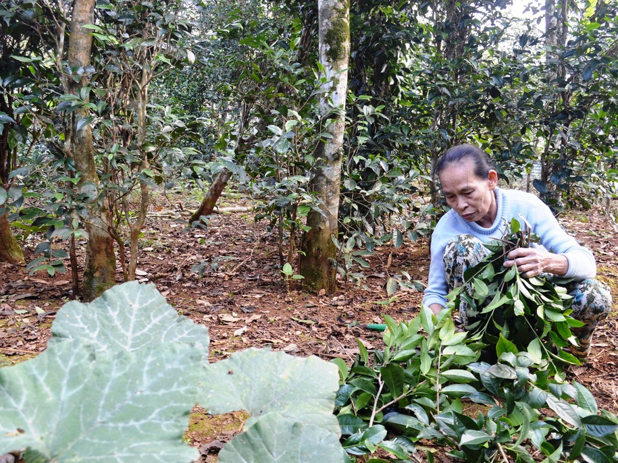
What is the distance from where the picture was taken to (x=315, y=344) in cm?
260

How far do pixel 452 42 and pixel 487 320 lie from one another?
11.9 ft

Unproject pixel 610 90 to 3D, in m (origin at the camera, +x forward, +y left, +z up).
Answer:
(4.25, -2.63, 1.23)

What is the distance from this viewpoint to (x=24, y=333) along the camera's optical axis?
8.40ft

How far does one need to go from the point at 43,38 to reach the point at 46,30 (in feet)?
1.06

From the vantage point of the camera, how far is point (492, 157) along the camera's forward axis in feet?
15.2

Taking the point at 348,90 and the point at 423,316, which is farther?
the point at 348,90

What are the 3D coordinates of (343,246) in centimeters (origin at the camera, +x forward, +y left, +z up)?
(354, -25, -11)

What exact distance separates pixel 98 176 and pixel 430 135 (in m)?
2.85

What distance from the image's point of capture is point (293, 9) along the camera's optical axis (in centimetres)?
487

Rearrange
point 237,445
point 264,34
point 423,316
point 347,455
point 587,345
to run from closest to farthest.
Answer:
point 237,445
point 347,455
point 423,316
point 587,345
point 264,34

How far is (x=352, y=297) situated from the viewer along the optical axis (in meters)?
3.49

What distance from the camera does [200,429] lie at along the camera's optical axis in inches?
66.4

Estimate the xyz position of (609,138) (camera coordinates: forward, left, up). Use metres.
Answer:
(5.20, -3.22, 1.00)

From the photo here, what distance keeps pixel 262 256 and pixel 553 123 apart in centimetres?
282

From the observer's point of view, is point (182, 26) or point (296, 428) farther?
point (182, 26)

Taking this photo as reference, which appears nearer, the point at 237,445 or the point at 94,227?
the point at 237,445

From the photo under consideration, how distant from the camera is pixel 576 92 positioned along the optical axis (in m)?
4.73

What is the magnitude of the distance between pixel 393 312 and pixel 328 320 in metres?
0.51

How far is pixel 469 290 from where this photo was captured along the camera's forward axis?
211 cm

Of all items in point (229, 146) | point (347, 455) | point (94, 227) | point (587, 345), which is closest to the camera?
point (347, 455)

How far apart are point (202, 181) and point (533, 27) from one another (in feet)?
15.1

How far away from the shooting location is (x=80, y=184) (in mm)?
2797
